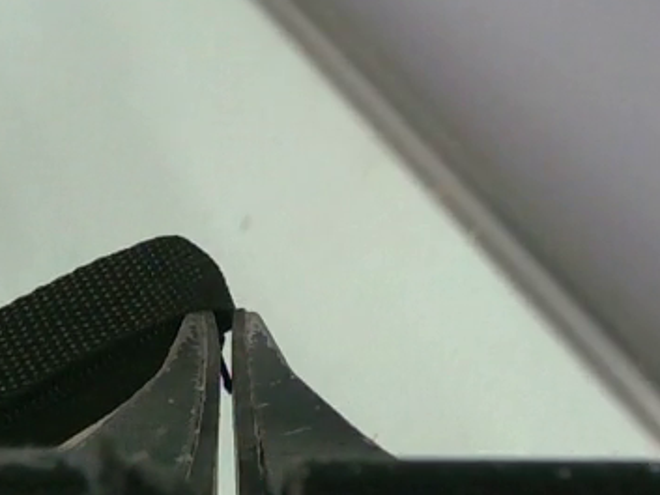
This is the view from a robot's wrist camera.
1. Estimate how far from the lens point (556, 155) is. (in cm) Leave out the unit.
42.9
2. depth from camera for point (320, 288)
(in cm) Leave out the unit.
41.4
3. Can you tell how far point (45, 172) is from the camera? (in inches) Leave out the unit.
17.7
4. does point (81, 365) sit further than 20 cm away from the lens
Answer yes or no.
No.
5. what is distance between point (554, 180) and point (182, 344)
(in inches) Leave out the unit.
14.1
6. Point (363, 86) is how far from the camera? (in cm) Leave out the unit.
50.1
